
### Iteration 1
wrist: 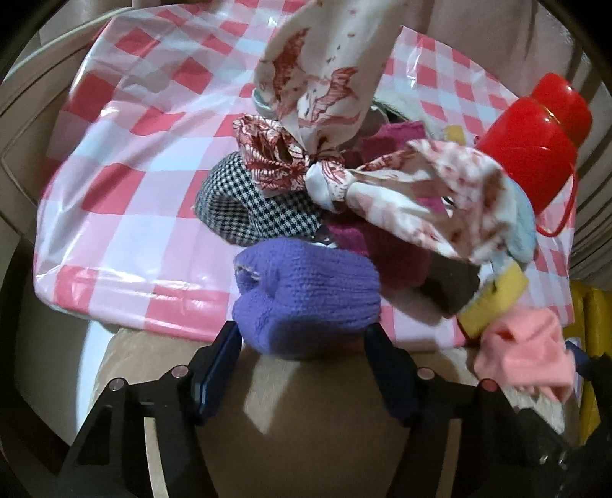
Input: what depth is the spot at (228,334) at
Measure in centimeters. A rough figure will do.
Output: Somewhere near 10 cm.
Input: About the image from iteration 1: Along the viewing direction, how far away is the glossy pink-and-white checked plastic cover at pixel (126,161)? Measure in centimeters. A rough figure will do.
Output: It's about 17 cm away.

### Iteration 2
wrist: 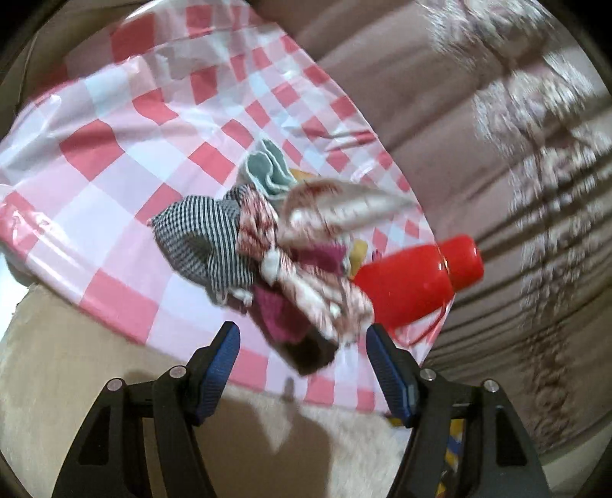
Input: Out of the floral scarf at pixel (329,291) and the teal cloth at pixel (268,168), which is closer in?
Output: The floral scarf sits closer.
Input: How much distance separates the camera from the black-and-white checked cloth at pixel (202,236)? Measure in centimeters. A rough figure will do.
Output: Somewhere near 16 cm.
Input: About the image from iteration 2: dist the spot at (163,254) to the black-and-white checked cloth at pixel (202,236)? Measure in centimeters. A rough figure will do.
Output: roughly 5 cm

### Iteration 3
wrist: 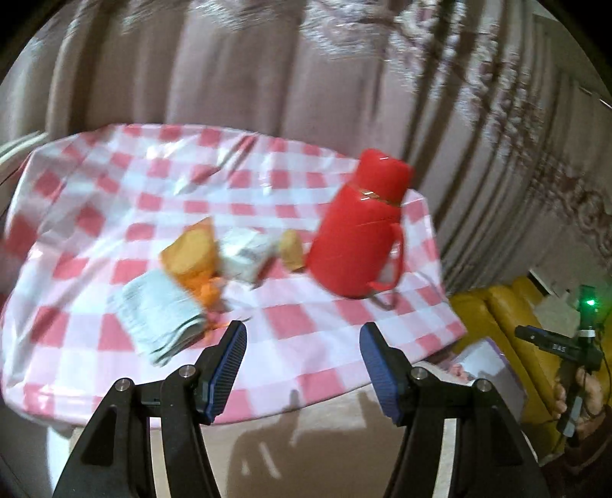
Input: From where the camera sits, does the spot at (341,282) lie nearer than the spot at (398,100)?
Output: Yes.

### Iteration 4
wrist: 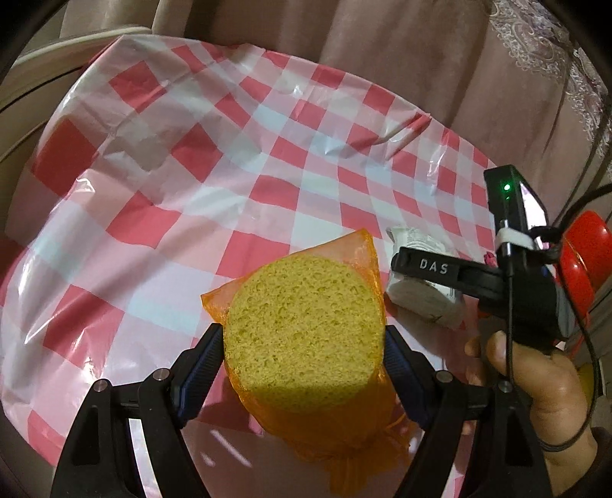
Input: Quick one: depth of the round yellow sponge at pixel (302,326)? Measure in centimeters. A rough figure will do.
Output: Around 10 cm.
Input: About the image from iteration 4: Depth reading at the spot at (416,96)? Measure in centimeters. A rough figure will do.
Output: 37 cm, roughly.
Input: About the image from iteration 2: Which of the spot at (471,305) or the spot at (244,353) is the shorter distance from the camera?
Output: Going with the spot at (244,353).
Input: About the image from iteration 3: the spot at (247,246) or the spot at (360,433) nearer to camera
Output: I'd say the spot at (360,433).
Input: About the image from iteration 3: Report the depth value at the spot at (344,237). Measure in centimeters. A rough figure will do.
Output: Somewhere near 33 cm.
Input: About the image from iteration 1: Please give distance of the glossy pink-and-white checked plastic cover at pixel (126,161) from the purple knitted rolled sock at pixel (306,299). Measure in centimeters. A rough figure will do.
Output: Around 23 cm.
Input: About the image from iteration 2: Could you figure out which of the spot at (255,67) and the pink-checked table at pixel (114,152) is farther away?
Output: I'd go with the spot at (255,67).
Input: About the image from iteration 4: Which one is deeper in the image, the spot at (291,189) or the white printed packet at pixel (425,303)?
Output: The spot at (291,189) sits farther back.
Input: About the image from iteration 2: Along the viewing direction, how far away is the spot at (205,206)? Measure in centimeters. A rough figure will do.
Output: About 16 cm from the camera.
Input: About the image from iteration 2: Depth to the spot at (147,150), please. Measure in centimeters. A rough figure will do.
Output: Estimated at 19 cm.
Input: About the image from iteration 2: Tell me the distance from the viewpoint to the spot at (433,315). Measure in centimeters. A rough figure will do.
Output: The camera is 55 cm from the spot at (433,315).
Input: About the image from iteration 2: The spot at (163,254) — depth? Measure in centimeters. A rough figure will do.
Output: Somewhere near 17 cm.
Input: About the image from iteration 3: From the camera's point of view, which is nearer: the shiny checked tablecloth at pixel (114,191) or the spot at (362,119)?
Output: The shiny checked tablecloth at pixel (114,191) is nearer the lens.
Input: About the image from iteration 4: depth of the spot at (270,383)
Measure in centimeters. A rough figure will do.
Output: 9 cm from the camera.
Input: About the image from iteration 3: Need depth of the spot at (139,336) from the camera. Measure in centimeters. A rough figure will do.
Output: 20 cm.
